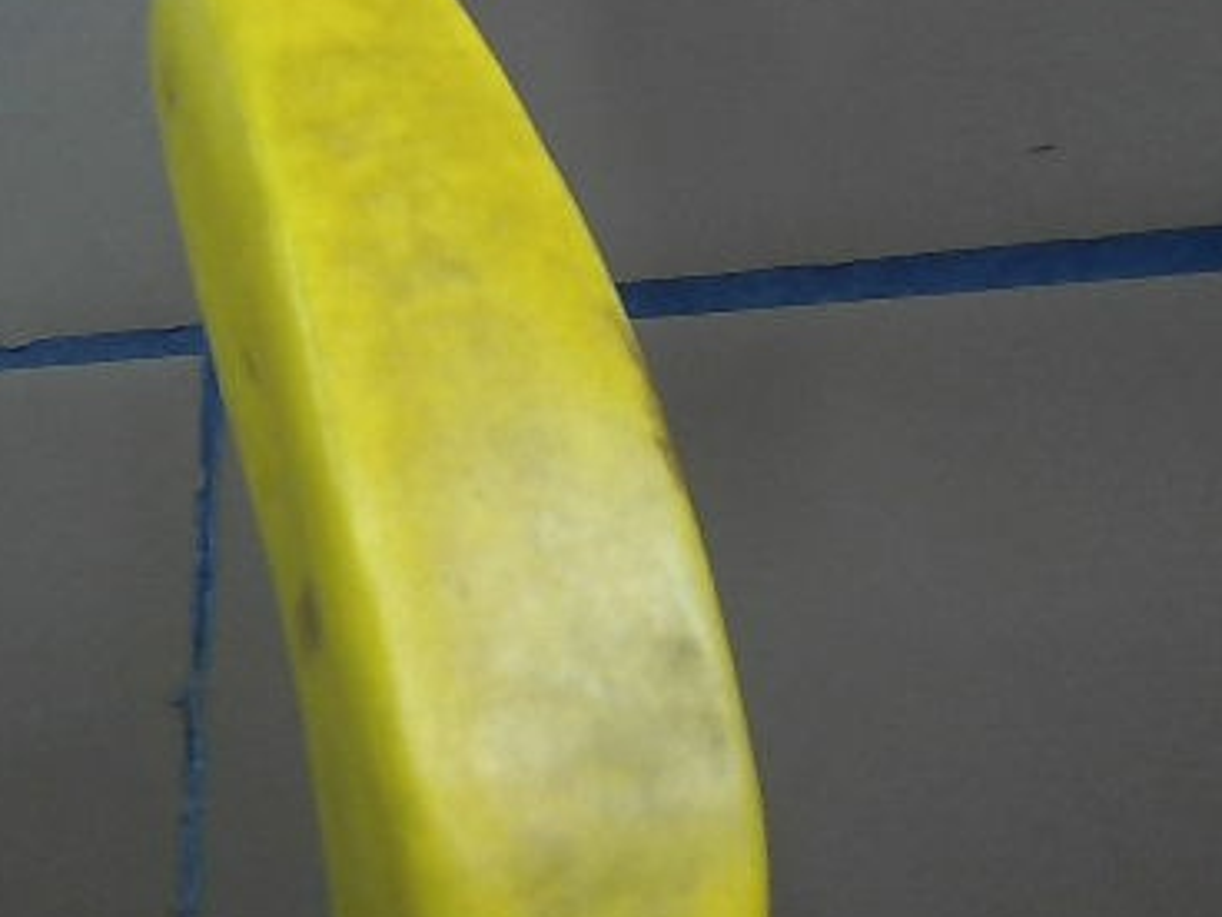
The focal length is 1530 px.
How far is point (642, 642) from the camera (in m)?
0.12
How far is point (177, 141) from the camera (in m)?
0.16
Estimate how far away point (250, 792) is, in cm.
45.2
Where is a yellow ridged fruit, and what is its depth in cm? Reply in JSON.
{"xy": [473, 503], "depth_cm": 12.8}
